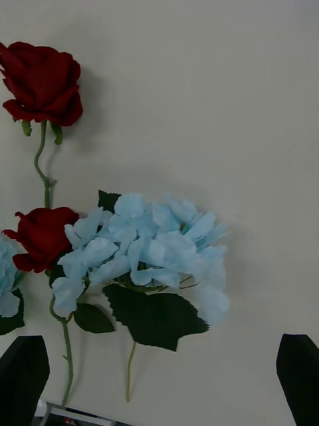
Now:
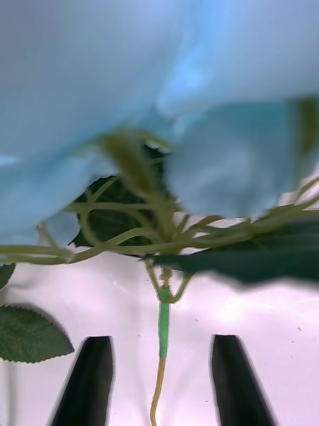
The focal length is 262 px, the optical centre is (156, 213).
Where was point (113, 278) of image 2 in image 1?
hidden
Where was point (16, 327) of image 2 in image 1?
[91, 314]
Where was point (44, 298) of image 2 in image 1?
[104, 302]
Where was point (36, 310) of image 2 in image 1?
[99, 308]
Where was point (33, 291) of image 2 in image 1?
[99, 298]
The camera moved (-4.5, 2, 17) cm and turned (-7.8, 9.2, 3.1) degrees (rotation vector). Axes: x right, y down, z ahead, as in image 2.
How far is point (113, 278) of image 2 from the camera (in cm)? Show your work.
Match in image 1: hidden, so can't triangulate
Depth ≈ 15.0 cm
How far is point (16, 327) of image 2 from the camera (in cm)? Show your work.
Match in image 1: (91, 314)
Lens distortion: small
Corrected for the turn = (91, 314) rotated by (7.8, -9.2, -3.1) degrees = (53, 283)
Disparity in y = 283 - 327 = -44 px
Pixels from centre = 283 - 213 = 70 px
Depth = (focal length * move down - pixels from centre * move ahead) / disparity = (262 * 2 - 70 * 17) / (-44) = (524 - 1190) / (-44) = -666 / (-44) = 15.1 cm
